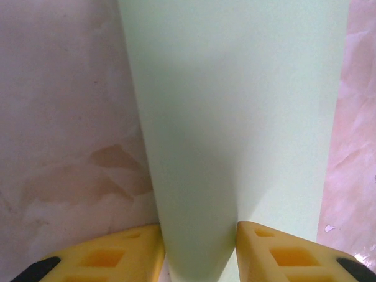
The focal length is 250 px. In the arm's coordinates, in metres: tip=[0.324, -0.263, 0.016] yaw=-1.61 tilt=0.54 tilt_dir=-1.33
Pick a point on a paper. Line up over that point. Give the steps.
Paper: pixel (248, 85)
Going straight down, the gripper lands at: (195, 231)
Gap right in the picture ≈ 0.022 m
Gap up in the picture ≈ 0.055 m
Picture right, in the arm's axes = (cos(yaw), sin(yaw)) = (cos(-1.61), sin(-1.61)) = (-0.039, -0.999)
Picture up, in the arm's axes = (-sin(yaw), cos(yaw)) = (0.999, -0.039)
Move = gap right * picture right + gap up * picture up = 0.022 * (-0.039, -0.999) + 0.055 * (0.999, -0.039) = (0.054, -0.024) m
Target = tip + move = (0.324, -0.263) + (0.054, -0.024) = (0.378, -0.287) m
Length of the move = sqrt(0.054^2 + (-0.024)^2) = 0.059 m
Lined up already (within 0.02 m)? 0.059 >= 0.02, so no
